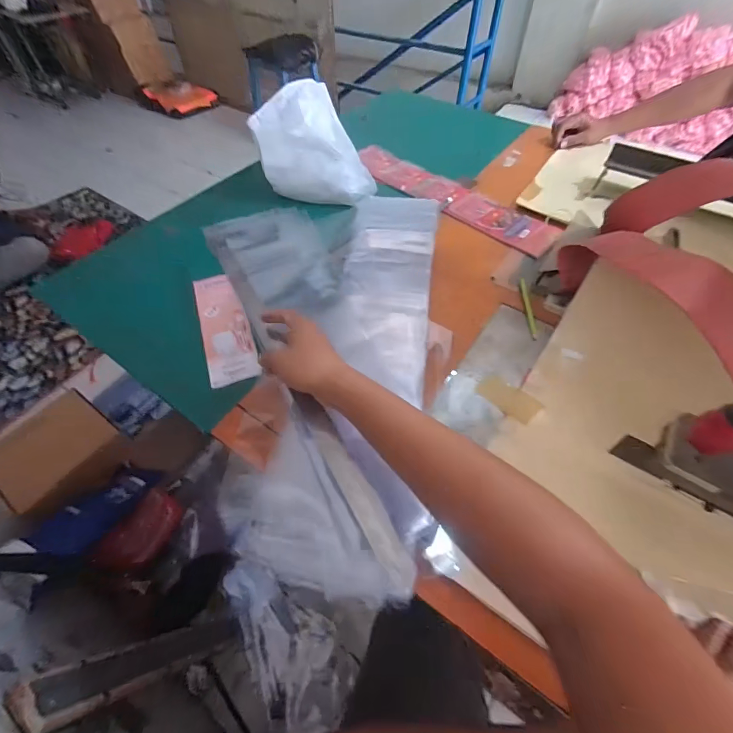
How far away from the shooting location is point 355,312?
0.56 metres

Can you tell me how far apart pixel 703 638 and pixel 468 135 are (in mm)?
1404

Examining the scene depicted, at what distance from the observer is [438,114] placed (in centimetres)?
123.8

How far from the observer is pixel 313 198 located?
0.80 metres

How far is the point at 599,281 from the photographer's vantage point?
52.2 cm

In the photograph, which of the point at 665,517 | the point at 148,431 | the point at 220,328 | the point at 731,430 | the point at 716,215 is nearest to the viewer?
the point at 731,430

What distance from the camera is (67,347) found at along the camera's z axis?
5.403 feet

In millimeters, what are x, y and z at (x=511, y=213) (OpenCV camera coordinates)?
(308, -326, 779)

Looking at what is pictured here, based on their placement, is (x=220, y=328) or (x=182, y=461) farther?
(x=182, y=461)

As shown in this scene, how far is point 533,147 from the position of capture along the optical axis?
961 mm

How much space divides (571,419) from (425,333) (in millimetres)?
229

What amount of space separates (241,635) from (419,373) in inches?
38.09

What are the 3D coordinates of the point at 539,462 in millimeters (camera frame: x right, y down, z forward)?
(215, 119, 459)

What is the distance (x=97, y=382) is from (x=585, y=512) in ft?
6.03

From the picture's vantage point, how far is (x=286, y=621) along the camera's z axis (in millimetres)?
1037

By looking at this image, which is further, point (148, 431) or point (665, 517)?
point (148, 431)

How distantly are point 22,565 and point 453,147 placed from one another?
1.67 metres

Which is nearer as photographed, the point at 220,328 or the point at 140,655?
the point at 220,328

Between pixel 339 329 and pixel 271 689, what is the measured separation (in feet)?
3.23

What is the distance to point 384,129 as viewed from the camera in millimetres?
1233

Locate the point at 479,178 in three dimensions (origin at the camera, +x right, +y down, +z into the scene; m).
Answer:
(0.275, -0.456, 0.887)

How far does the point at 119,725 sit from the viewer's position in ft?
2.16

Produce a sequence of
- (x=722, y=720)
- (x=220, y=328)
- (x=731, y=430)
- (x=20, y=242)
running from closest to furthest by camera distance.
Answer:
(x=722, y=720) → (x=731, y=430) → (x=220, y=328) → (x=20, y=242)
